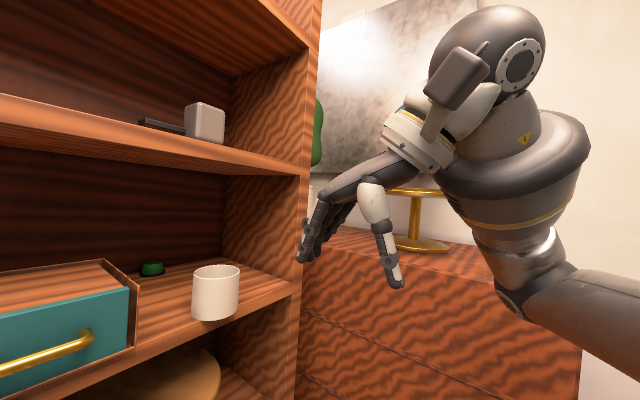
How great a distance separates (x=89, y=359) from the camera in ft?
1.155

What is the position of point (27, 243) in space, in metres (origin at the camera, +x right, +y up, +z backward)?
(-0.696, -0.104, -0.551)

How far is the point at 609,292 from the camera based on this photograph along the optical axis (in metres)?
0.201

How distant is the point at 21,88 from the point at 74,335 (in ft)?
1.928

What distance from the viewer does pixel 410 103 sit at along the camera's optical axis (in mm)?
185

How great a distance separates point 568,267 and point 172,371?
88.5 centimetres

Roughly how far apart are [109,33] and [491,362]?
1.341 meters

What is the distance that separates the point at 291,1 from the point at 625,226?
1500 mm

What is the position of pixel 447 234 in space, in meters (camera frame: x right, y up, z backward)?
(0.687, -0.186, -1.248)

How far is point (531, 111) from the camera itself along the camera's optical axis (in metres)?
0.172

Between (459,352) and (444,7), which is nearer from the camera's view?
(459,352)

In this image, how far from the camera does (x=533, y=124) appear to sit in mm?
179

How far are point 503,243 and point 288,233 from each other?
1.920 ft

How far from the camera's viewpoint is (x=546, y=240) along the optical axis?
256 millimetres

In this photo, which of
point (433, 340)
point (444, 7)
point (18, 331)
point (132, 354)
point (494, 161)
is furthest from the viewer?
point (444, 7)

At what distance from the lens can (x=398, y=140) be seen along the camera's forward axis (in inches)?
7.28

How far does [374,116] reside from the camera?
1.427 m

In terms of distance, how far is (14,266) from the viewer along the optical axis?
53.8 cm

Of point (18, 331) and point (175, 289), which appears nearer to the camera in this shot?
point (18, 331)

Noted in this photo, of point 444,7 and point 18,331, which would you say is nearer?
point 18,331

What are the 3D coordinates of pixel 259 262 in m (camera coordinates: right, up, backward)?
(-0.217, -0.224, -0.831)

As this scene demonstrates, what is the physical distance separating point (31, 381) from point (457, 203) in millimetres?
578

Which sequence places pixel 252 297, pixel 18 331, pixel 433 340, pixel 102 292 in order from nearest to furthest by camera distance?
pixel 18 331 → pixel 102 292 → pixel 252 297 → pixel 433 340
